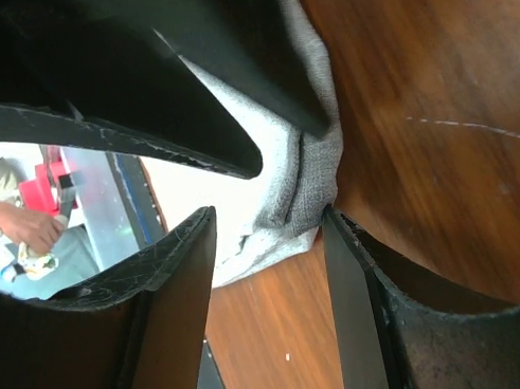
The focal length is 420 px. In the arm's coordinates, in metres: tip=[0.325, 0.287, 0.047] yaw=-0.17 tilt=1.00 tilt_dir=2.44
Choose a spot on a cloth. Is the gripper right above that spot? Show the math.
Cloth: pixel (296, 190)
Going straight down, the gripper lands at: (301, 202)
Gap right in the image ~ -0.004 m
Gap up in the image ~ 0.003 m
Image right, in the arm's axes = (cos(yaw), sin(yaw)) = (cos(-0.17), sin(-0.17)) = (0.986, -0.169)
Image up, in the arm's axes = (-sin(yaw), cos(yaw)) = (0.169, 0.986)
Move = gap right * image right + gap up * image up = -0.004 * (0.986, -0.169) + 0.003 * (0.169, 0.986) = (-0.003, 0.004) m
New position = tip + move = (0.325, 0.287) + (-0.003, 0.004) = (0.322, 0.291) m
Length of the move = sqrt((-0.003)**2 + 0.004**2) = 0.005 m
Lined up (within 0.02 m)? 0.005 < 0.02, so yes
